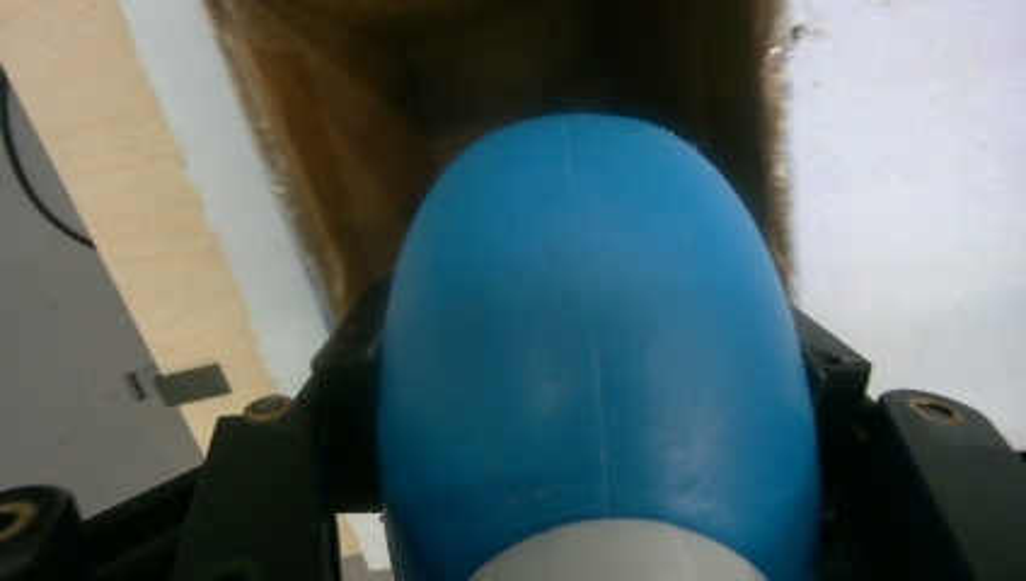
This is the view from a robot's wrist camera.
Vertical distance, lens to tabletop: 10.8 inches
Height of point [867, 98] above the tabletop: 0.0 inches
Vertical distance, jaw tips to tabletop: 6.7 inches
